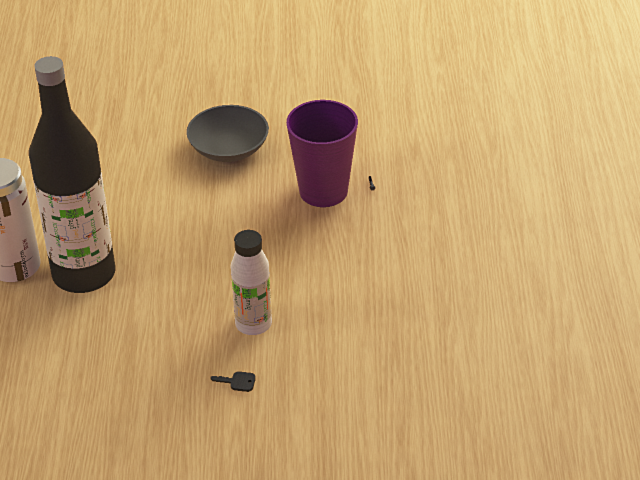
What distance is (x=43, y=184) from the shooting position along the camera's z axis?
168.1 cm

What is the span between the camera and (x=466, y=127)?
78.80 inches

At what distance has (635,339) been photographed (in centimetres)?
171.5

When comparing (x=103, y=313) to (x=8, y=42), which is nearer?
(x=103, y=313)

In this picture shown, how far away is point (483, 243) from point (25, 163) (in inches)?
23.55

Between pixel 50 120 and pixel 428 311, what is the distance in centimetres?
47.8

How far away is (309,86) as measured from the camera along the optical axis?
207.3 cm

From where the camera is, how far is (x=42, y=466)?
5.235 ft

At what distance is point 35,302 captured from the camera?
5.825 feet

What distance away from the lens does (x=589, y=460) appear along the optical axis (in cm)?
158.9

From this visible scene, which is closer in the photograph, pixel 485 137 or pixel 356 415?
pixel 356 415

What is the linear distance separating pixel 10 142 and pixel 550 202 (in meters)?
0.703

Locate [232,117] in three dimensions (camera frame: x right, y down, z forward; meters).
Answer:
(-0.115, -0.160, 1.999)

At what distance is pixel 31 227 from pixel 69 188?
0.116 m

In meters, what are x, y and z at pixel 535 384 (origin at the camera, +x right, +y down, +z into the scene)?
(0.236, 0.158, 1.668)

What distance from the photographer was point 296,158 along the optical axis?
1.847 m
